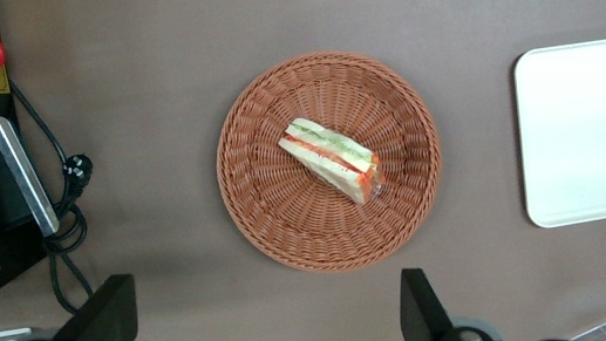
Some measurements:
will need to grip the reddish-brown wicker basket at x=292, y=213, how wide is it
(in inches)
11.7
